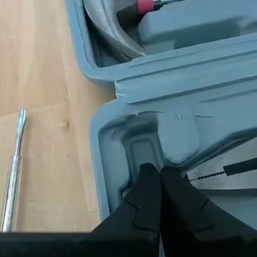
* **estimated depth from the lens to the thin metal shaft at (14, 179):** 12.1 cm
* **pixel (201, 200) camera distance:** 7.2 cm
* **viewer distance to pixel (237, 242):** 4.2 cm
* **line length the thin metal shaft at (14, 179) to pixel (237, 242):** 10.6 cm
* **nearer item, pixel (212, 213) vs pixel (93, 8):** Pixel (212, 213)
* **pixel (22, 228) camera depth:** 11.4 cm
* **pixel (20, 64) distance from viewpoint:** 14.7 cm
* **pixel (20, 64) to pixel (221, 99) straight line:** 10.8 cm
